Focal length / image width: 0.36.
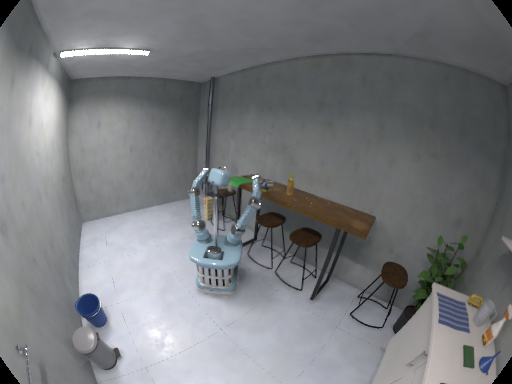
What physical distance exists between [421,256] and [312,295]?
1270 millimetres

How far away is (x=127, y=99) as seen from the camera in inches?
98.34

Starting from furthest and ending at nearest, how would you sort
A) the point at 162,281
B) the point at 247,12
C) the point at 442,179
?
the point at 162,281, the point at 442,179, the point at 247,12

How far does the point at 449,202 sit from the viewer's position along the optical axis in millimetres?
1020

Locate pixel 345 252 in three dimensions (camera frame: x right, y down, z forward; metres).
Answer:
(1.071, 0.724, 1.933)

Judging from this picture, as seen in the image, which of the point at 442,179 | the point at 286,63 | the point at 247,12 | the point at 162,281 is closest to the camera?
the point at 247,12

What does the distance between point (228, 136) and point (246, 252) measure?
195.5 cm

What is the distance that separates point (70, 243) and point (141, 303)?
1.35 m

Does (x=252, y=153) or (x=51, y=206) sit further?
(x=252, y=153)

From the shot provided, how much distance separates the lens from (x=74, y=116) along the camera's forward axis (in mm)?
1848

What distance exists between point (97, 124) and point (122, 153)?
773mm

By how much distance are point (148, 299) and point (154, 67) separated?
128.81 inches

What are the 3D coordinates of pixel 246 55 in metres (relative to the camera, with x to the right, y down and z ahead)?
(-0.126, -1.811, 1.962)

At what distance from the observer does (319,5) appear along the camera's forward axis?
0.77m

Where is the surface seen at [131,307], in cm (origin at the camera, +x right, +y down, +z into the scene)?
(-127.6, 118.3, 130.7)

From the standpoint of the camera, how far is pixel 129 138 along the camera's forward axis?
2790 mm

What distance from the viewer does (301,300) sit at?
5.682 feet

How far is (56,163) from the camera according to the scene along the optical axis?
1335 millimetres

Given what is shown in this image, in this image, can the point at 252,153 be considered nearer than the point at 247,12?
No

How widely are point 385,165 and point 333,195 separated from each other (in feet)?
2.25

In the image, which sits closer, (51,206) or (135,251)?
(51,206)

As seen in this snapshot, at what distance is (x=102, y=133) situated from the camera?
2365 millimetres

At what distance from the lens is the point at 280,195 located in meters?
1.94
